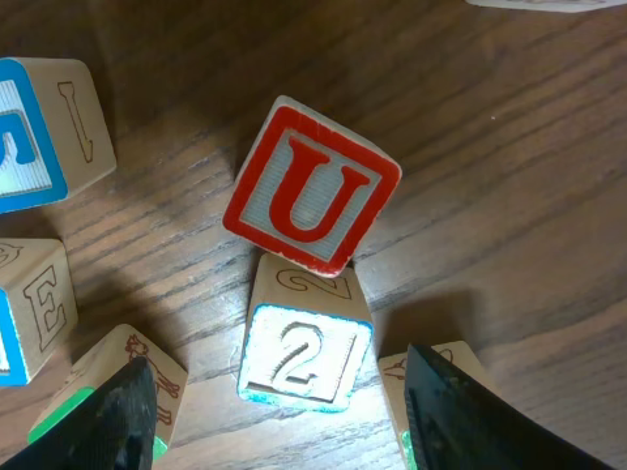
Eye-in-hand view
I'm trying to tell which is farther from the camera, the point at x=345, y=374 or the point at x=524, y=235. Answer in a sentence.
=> The point at x=524, y=235, it's more distant.
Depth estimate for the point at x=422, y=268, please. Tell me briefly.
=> Somewhere near 13.4 cm.
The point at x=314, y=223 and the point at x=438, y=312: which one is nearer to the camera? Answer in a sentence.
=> The nearer one is the point at x=314, y=223.
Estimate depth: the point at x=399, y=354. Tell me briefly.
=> 14.4 cm from the camera.
